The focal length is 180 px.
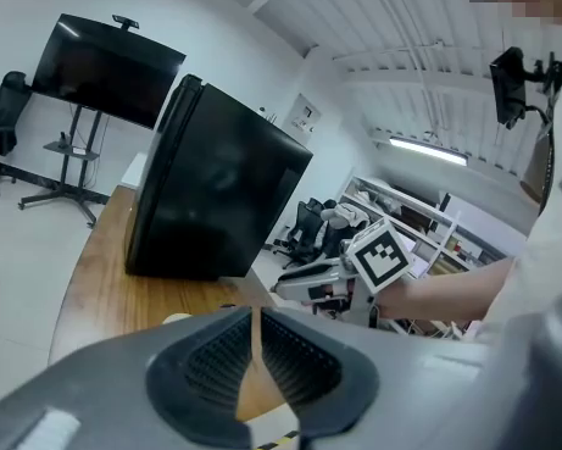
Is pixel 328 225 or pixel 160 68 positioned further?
pixel 328 225

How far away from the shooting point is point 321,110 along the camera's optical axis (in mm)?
2268

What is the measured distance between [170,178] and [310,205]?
2.23 metres

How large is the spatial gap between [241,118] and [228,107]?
3.8 centimetres

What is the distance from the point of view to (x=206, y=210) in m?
0.41

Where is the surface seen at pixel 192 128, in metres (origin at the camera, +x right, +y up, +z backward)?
(-0.169, 0.190, -0.304)

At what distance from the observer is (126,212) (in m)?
0.56

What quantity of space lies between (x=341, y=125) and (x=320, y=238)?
1809 millimetres

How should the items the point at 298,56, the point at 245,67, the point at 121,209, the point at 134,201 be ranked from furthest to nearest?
the point at 298,56 > the point at 245,67 > the point at 121,209 > the point at 134,201

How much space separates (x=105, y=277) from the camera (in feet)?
1.02

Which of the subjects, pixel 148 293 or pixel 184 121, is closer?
pixel 184 121

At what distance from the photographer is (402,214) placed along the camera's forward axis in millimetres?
4292

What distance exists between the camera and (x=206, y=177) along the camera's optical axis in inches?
14.69

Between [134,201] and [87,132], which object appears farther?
[87,132]

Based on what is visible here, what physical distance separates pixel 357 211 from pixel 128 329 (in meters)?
1.71

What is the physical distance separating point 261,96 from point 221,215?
201.4cm

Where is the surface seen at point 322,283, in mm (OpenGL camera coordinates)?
(58, -81, -251)

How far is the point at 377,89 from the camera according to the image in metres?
2.16

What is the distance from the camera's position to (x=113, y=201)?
56.1 cm

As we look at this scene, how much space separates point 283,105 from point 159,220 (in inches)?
87.75

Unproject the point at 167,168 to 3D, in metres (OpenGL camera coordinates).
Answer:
(-0.225, 0.114, -0.316)

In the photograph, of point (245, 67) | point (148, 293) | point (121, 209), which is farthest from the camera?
point (245, 67)

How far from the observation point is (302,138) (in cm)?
229.9
